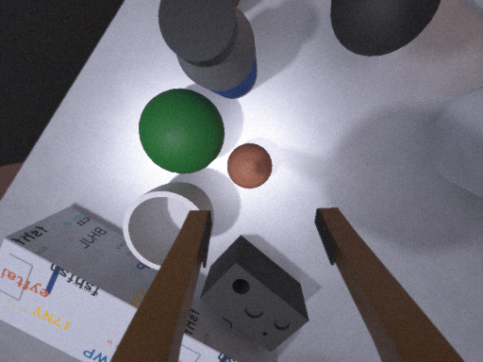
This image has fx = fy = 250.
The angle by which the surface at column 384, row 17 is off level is 37 degrees.
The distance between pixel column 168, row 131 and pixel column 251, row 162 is 7 centimeters.
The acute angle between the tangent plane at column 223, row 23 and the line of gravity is 90 degrees.
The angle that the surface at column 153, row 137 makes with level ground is 21 degrees.
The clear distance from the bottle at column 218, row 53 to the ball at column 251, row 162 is 4 centimeters.
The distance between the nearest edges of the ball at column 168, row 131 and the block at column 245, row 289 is 8 centimeters.
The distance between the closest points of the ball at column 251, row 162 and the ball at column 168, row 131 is 1 centimeter.
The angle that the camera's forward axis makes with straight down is 15 degrees.
